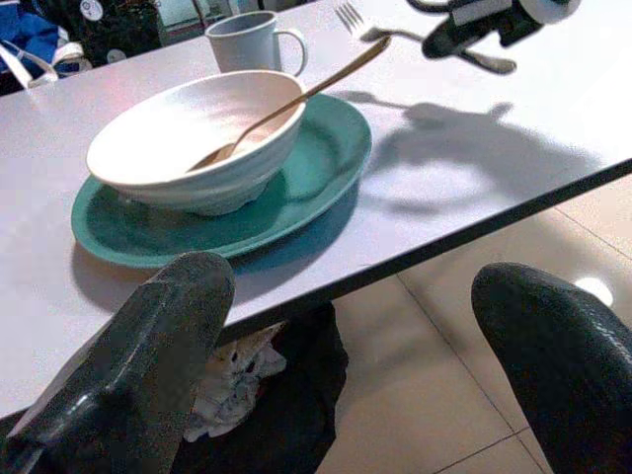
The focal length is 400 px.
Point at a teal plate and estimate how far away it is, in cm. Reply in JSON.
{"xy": [125, 232], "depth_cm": 26.5}
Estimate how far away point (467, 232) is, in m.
0.237
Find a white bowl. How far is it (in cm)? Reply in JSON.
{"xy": [143, 152], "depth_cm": 29.6}
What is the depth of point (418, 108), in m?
0.348
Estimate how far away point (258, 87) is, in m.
0.316
